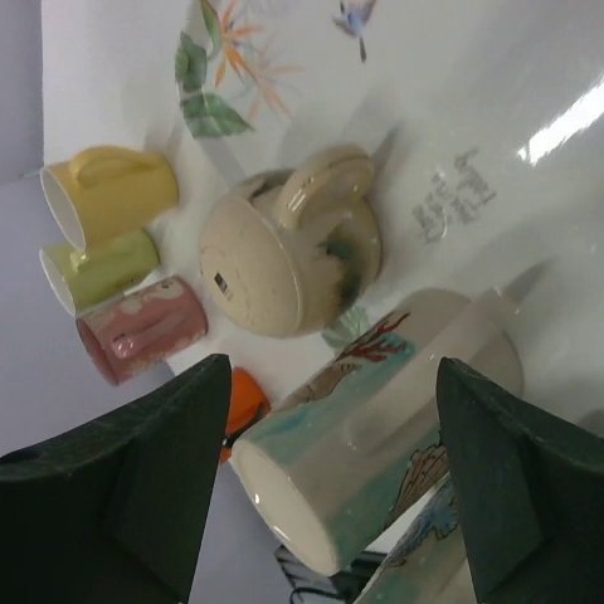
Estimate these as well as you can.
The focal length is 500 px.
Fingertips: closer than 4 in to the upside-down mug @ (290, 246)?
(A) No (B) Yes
A
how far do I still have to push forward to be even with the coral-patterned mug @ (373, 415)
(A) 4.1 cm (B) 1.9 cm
B
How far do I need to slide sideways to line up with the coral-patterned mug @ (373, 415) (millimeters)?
16 mm to the right
